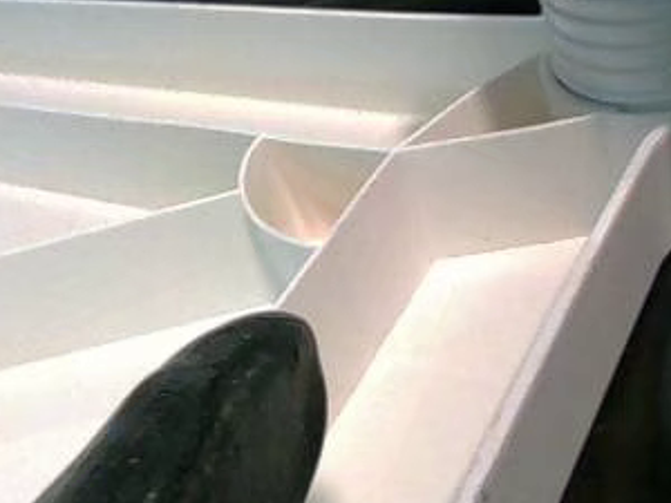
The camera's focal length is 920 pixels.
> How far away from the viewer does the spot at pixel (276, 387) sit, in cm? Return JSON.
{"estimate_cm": 8.8}
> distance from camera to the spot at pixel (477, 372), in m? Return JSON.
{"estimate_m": 0.164}
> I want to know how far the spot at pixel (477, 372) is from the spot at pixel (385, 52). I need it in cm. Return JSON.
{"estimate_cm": 9.5}
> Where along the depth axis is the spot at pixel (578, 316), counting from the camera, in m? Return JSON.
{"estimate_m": 0.139}
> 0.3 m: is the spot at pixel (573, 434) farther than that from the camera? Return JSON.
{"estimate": false}
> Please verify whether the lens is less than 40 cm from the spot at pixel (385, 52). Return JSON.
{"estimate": true}
